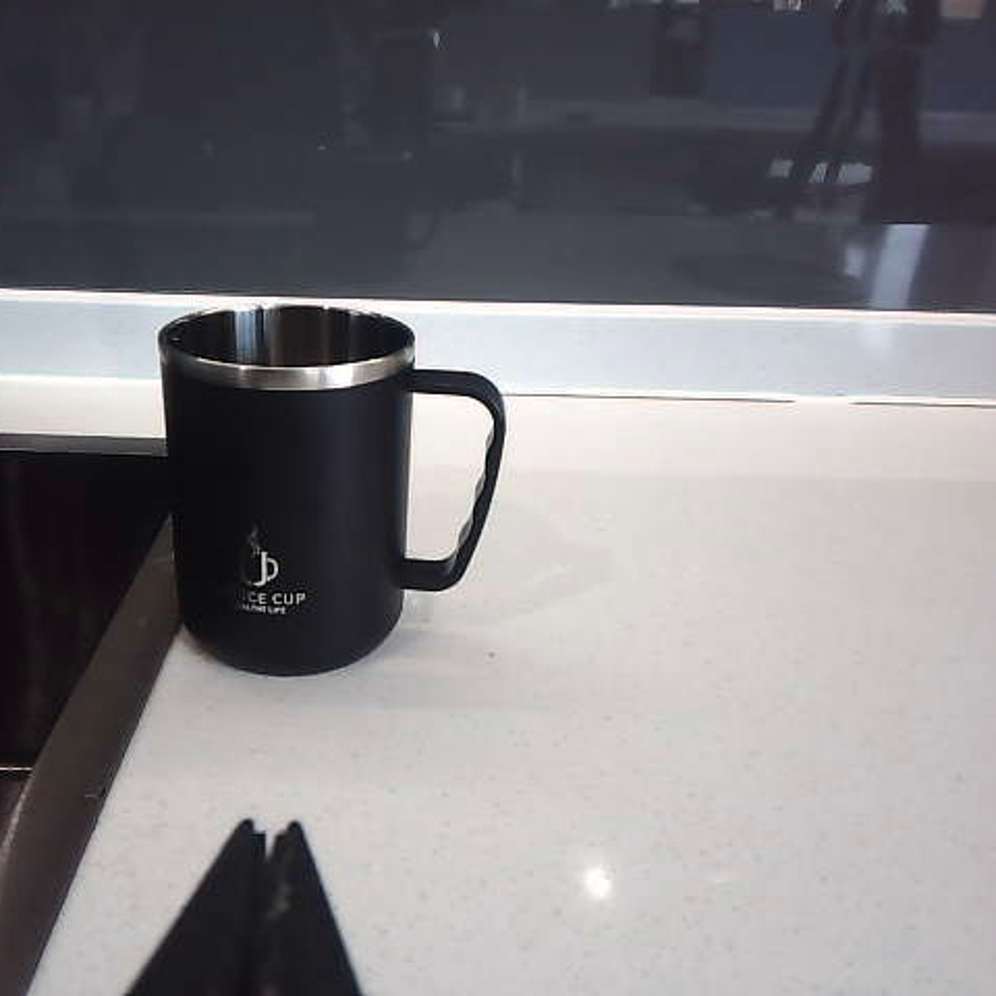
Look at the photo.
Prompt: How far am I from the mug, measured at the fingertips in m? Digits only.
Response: 0.184

